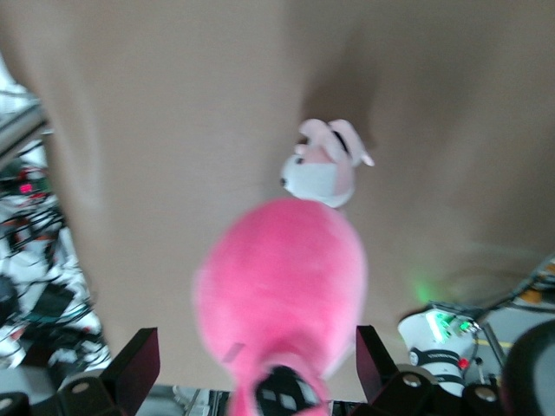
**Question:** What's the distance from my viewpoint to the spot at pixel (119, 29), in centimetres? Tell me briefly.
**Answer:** Around 52.0 cm.

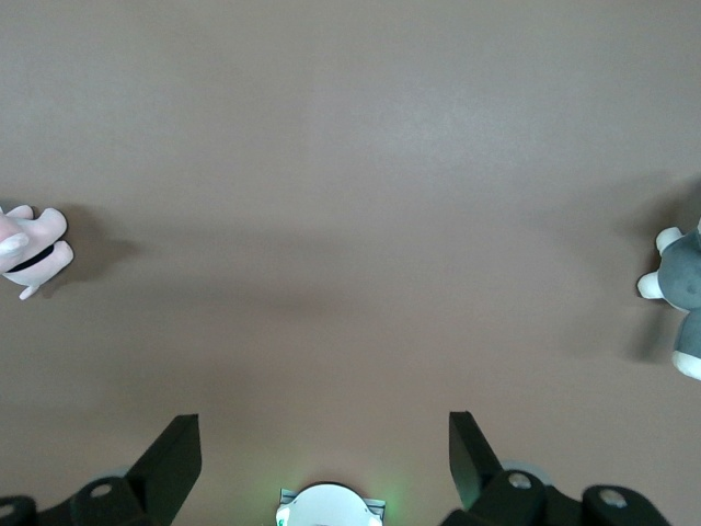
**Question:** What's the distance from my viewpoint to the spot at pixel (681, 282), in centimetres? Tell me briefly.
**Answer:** Around 56.4 cm.

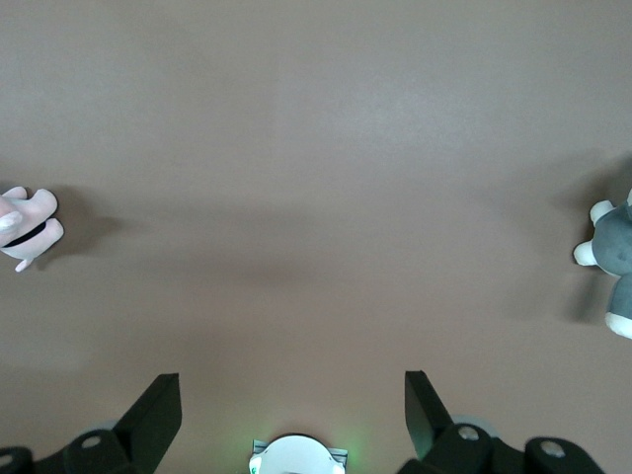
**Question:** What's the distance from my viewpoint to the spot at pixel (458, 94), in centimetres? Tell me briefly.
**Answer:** Around 59.5 cm.

